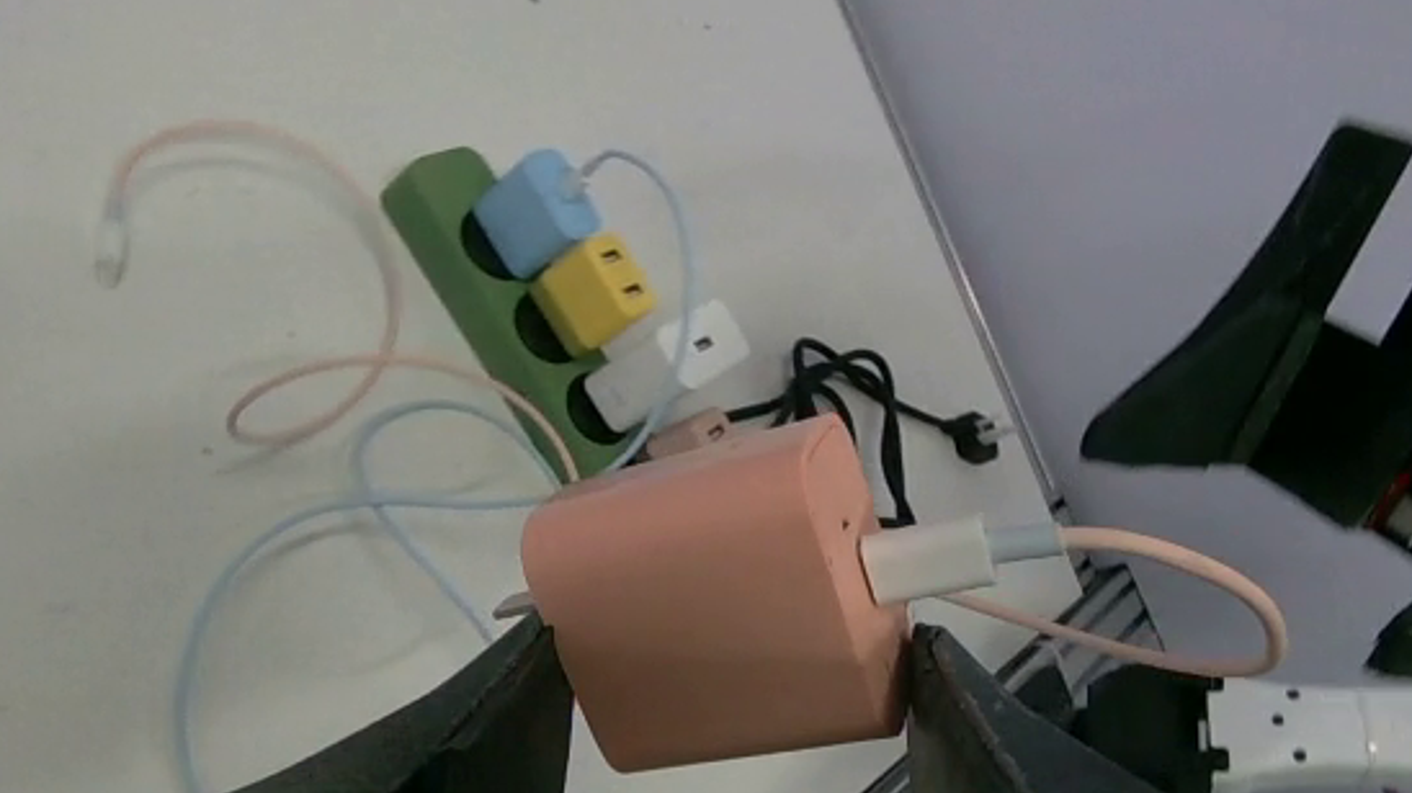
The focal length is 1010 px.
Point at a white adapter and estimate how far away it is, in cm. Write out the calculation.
Pixel: (627, 384)
Edge pixels: (596, 407), (735, 323)
Apparent span = sqrt((735 - 596)^2 + (407 - 323)^2) = 162 px
Actual span ≈ 7.6 cm
Depth = focal length * actual span / apparent span = 1010 * 7.6 / 162 = 47.4 cm
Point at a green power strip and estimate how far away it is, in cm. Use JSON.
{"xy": [439, 186], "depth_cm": 45.4}
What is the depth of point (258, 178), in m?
0.426
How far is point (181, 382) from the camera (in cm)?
38.2
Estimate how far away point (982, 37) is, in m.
0.837
